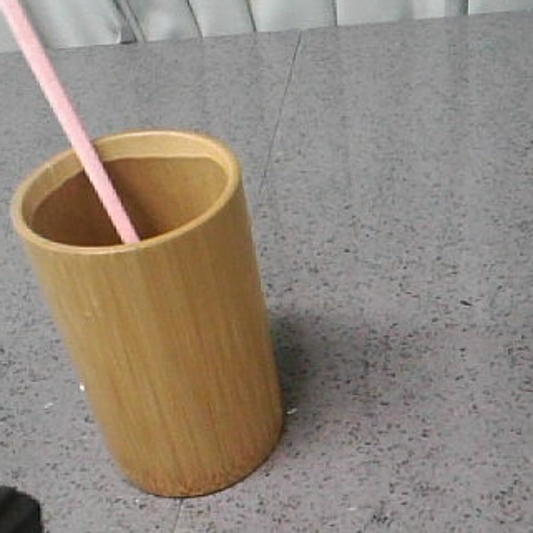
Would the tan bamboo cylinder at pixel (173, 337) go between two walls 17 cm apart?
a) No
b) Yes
b
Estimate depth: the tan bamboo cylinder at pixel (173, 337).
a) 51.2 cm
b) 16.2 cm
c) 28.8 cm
c
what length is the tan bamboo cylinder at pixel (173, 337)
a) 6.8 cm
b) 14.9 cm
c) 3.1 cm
b
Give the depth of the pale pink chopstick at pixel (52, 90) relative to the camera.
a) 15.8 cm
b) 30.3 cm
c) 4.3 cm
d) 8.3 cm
b
